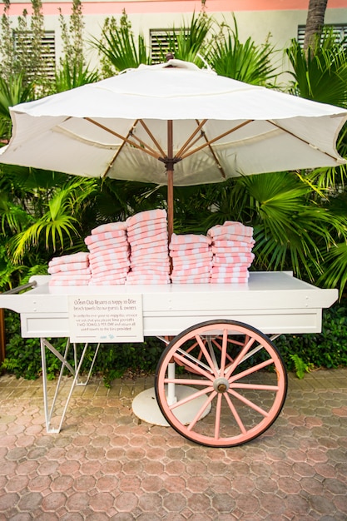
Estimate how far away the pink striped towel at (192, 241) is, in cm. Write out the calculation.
Edge pixels: (170, 242), (211, 242)
Physical span ≈ 29.0 cm
Apparent span = 211 - 170 = 41 px
Focal length ≈ 370 px
Distance = focal length × physical span / apparent span = 370 × 29.0 / 41 = 261.7 cm
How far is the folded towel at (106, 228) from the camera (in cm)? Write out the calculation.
Edge pixels: (91, 230), (126, 227)
Physical span ≈ 25.2 cm
Apparent span = √((126 - 91)² + (230 - 227)²) = 35 px
Distance = focal length × physical span / apparent span = 370 × 25.2 / 35 = 266.4 cm
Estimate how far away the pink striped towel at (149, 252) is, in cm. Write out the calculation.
Edge pixels: (130, 252), (168, 249)
Physical span ≈ 27.3 cm
Apparent span = √((168 - 130)² + (252 - 249)²) = 38 px
Distance = focal length × physical span / apparent span = 370 × 27.3 / 38 = 265.8 cm
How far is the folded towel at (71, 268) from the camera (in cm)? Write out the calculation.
Edge pixels: (47, 269), (89, 267)
Physical span ≈ 29.5 cm
Apparent span = √((89 - 47)² + (269 - 267)²) = 42 px
Distance = focal length × physical span / apparent span = 370 × 29.5 / 42 = 259.9 cm
